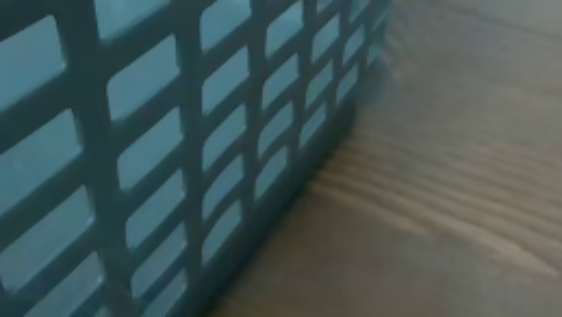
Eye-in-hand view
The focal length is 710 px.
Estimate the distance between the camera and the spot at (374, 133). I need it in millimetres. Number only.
399

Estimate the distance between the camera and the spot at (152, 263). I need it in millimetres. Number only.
231

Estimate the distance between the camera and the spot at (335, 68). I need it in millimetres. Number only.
314

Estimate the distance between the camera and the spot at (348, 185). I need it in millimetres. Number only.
365

